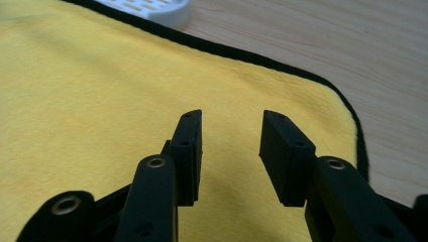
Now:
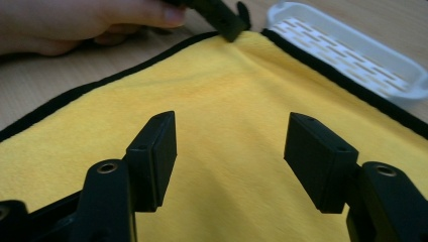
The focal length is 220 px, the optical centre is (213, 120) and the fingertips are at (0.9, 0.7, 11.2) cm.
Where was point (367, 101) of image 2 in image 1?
[131, 23]
